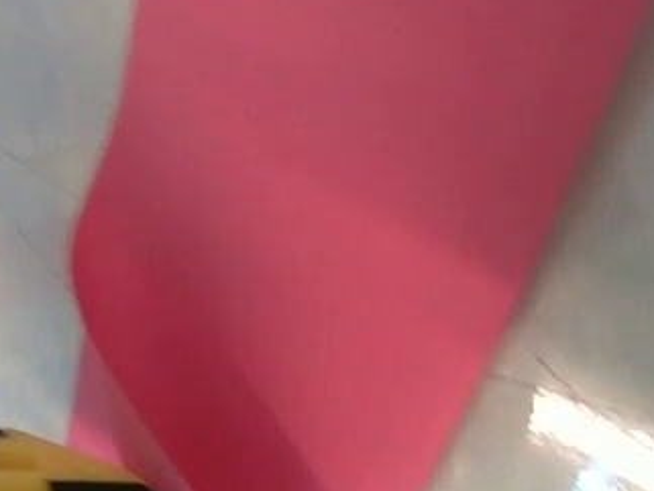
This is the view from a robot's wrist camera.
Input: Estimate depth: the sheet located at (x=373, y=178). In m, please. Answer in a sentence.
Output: It's 0.131 m away.
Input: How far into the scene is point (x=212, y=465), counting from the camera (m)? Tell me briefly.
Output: Roughly 0.173 m.
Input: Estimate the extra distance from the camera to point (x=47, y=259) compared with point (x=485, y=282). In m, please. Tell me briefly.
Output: Around 0.076 m, I think.
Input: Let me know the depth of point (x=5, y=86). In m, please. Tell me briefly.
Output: Close to 0.194 m.
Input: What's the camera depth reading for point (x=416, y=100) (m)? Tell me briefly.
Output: About 0.123 m from the camera.
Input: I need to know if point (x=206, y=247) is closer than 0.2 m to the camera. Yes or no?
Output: Yes.
